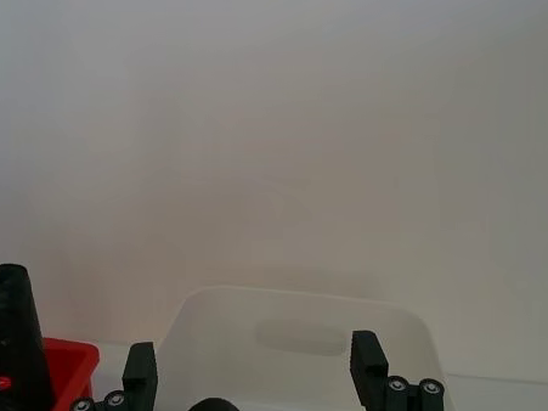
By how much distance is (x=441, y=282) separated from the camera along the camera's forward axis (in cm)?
45.7

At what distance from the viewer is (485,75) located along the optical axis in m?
0.39

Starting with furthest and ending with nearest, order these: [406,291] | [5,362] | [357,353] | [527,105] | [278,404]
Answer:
[406,291] > [278,404] > [527,105] > [5,362] > [357,353]

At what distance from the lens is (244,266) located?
1.528ft

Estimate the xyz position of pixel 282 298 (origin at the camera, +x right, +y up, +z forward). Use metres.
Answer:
(0.007, -0.078, 0.404)

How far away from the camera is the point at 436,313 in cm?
46.9

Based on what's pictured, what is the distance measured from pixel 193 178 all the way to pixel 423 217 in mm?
209

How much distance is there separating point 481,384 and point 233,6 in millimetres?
423

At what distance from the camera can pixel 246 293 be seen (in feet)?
1.33

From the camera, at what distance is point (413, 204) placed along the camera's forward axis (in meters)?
0.43

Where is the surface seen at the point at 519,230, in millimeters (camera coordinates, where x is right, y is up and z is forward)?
(215, -22, 434)

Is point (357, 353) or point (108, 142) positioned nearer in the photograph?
point (357, 353)

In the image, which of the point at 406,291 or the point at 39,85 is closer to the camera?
the point at 39,85

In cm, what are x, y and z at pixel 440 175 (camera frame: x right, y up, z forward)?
(14.2, 2.6, 42.1)

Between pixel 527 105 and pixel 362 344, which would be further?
pixel 527 105

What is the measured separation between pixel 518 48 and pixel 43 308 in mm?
512

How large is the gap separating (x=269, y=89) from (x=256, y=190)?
0.299 feet

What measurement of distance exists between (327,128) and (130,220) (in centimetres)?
20.6

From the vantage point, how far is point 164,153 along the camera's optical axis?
430 mm

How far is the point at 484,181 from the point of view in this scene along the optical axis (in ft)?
1.38

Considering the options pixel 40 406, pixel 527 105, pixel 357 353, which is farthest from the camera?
pixel 527 105

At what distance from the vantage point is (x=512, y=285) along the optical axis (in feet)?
1.49

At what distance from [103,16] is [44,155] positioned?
14.2 centimetres
